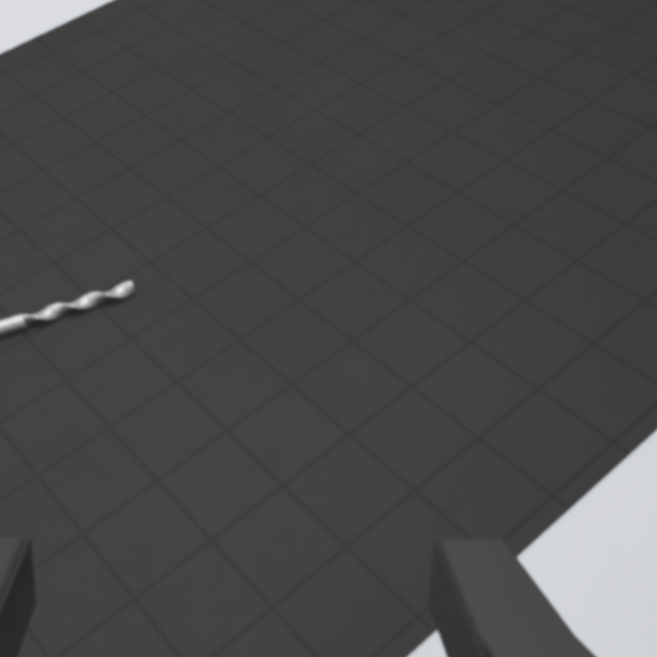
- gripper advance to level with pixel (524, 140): 6.5 inches
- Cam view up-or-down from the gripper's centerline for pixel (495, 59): up
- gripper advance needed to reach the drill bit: 4.7 inches
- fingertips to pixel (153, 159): 7.2 inches
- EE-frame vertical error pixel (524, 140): up: 1.5 inches
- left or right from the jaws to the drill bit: left
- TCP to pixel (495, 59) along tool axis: 8.0 inches
